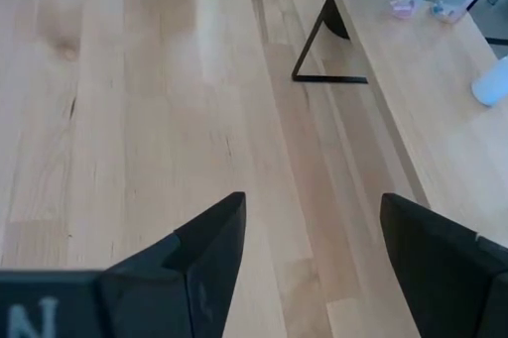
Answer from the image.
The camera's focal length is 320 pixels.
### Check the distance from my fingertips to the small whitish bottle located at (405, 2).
13.1 inches from the fingertips.

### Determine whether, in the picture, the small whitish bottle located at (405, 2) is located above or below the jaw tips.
In the picture, the small whitish bottle located at (405, 2) is above the jaw tips.

